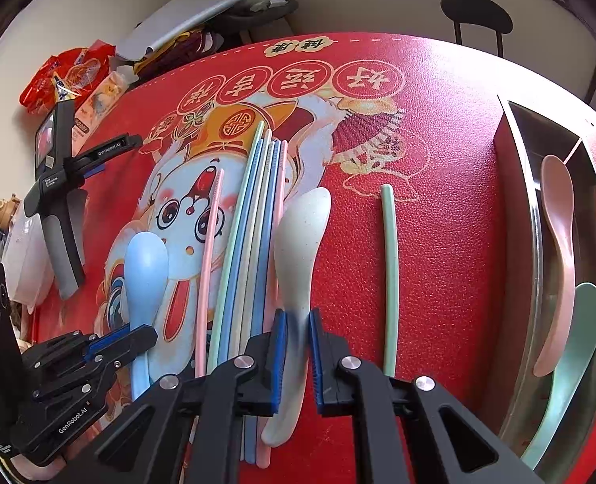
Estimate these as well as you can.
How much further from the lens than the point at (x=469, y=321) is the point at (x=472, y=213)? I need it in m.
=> 0.021m.
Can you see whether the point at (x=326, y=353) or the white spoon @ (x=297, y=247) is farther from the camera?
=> The white spoon @ (x=297, y=247).
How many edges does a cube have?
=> 12 edges
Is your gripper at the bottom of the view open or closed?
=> The gripper is open, with a gap between its two jaws.
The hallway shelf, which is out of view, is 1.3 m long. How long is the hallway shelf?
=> 1.3 m
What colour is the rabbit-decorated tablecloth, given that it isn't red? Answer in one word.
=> Red
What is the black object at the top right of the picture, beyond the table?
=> It is a black chair.
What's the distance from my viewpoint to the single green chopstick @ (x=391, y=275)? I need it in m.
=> 0.124m.
